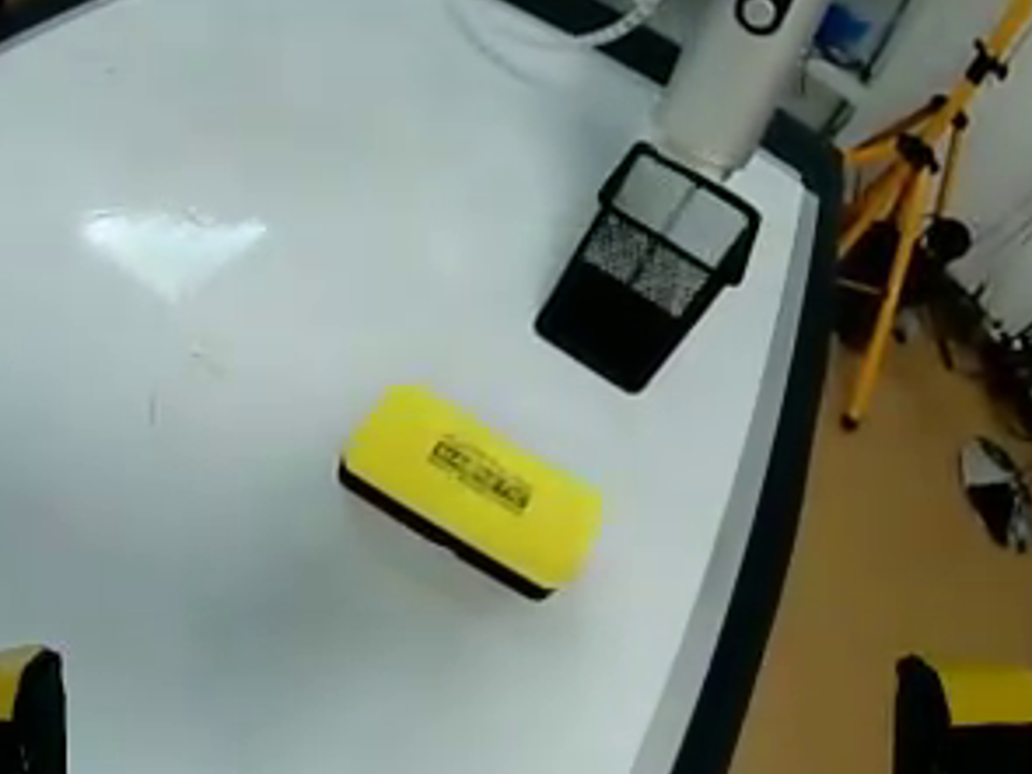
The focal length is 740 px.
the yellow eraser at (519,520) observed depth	29.9 cm.
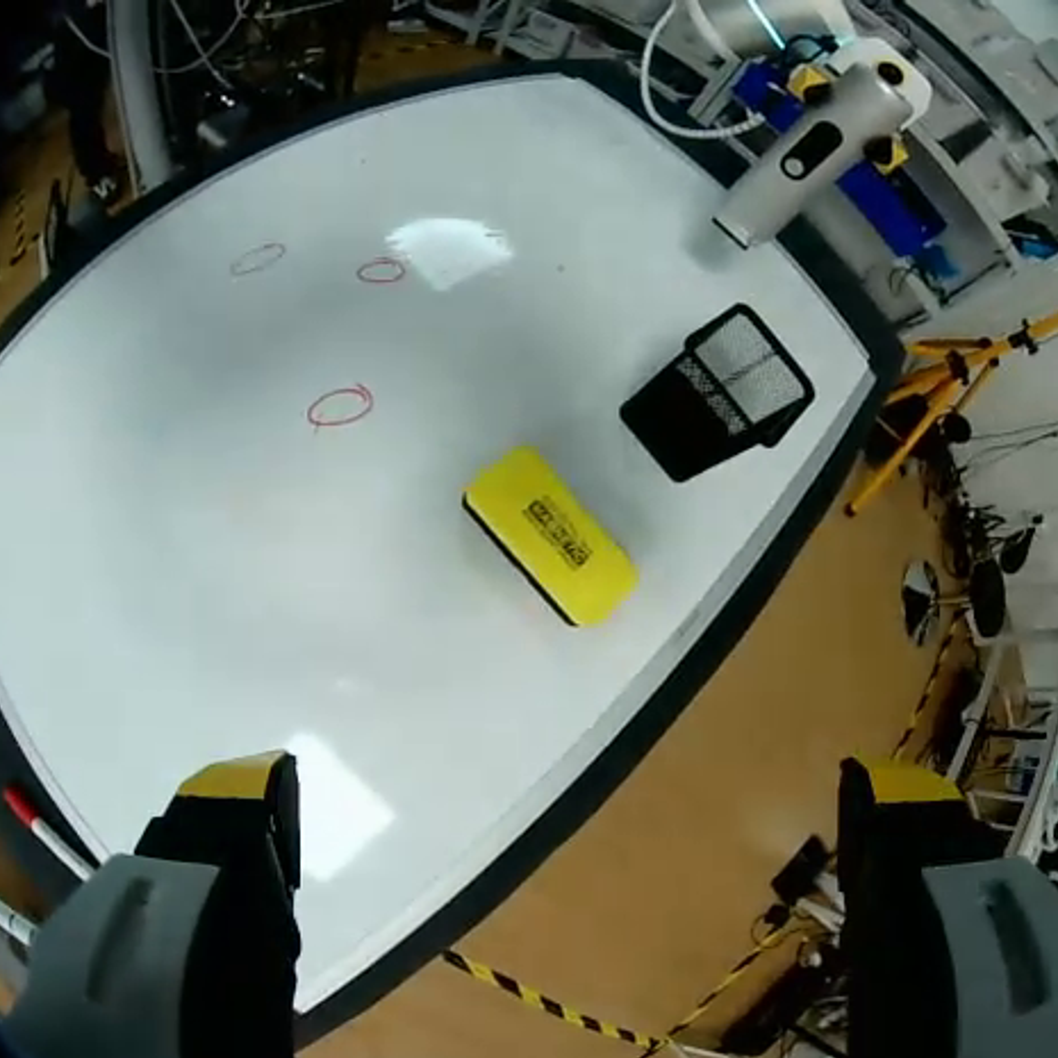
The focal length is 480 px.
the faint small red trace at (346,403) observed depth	27.1 cm.
